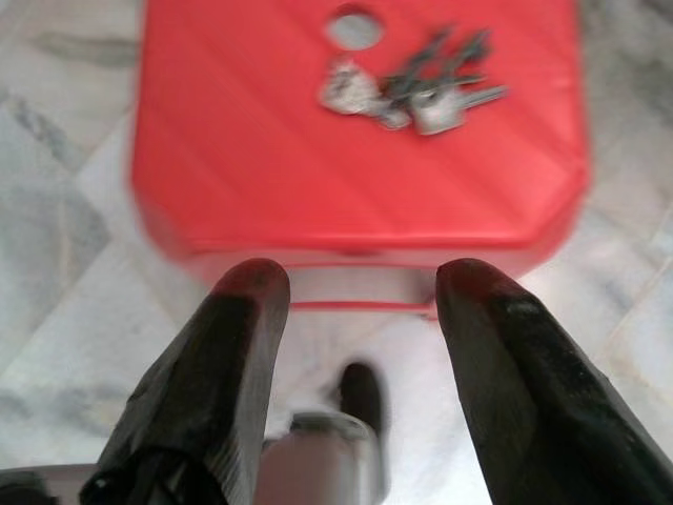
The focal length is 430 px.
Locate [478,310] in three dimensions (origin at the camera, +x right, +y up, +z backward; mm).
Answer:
(26, -11, -75)

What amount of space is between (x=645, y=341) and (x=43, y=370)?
0.892m

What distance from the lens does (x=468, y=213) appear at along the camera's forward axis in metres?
0.231

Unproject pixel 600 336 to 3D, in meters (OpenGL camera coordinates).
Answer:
(0.395, -0.128, -0.622)

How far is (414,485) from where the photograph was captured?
59.2cm

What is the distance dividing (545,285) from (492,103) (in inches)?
18.78

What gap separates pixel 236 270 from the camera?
8.8cm

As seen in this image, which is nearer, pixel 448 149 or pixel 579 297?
pixel 448 149

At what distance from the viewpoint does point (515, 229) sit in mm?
229

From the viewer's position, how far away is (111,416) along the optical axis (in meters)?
0.623

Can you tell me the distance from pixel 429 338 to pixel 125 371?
1.483 feet

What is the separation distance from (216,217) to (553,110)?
19.7 centimetres

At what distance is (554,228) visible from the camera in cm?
23.6

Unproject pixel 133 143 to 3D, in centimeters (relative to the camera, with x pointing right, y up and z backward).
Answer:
(-11.5, 6.1, -24.5)

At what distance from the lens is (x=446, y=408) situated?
606 millimetres

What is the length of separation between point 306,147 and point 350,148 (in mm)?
25

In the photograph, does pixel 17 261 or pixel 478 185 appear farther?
pixel 17 261

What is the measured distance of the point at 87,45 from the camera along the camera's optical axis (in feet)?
2.545

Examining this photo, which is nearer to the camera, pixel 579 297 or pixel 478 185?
pixel 478 185

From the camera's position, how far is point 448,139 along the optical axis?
23.7 centimetres

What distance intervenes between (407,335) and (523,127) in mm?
433
